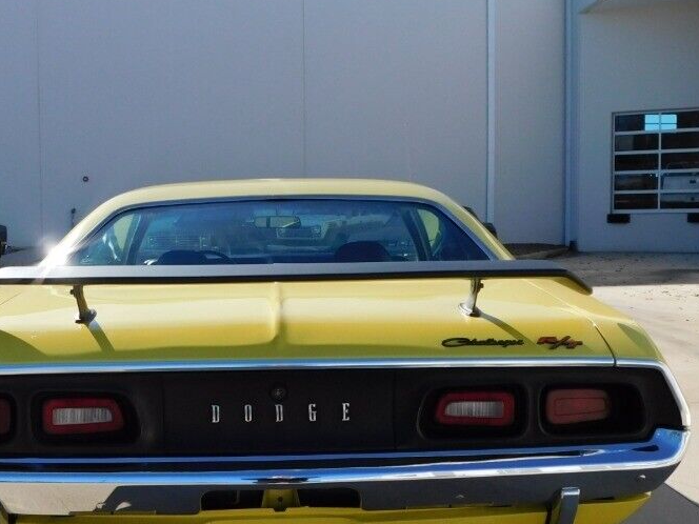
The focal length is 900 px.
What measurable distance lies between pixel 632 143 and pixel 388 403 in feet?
54.2

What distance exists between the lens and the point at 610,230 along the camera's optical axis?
17.8 meters

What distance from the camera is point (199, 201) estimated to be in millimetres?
3292

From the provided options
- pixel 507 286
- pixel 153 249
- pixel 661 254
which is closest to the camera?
pixel 507 286

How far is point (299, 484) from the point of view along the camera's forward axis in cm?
189

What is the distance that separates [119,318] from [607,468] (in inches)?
46.0

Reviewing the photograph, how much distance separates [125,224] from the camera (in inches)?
128

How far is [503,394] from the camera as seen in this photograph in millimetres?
2096

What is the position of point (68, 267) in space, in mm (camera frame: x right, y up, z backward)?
(-832, -17, -2622)

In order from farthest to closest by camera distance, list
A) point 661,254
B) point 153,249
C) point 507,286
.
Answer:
point 661,254
point 153,249
point 507,286

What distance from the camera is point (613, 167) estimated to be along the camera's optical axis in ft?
58.0

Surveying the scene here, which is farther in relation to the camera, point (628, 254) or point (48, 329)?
point (628, 254)

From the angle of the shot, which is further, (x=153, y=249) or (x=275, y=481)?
(x=153, y=249)

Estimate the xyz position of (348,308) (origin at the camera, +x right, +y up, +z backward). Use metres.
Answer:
(0.00, -0.12, -2.24)

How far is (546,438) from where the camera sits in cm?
208

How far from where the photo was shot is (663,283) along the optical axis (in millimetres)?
11487

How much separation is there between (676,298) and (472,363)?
338 inches

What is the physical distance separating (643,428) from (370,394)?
0.65 m

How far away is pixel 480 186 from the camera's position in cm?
1896

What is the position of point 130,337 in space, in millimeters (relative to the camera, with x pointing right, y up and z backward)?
(-498, -171, -2013)

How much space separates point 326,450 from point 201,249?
132 centimetres

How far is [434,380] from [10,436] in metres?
0.97

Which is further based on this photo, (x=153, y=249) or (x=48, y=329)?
(x=153, y=249)
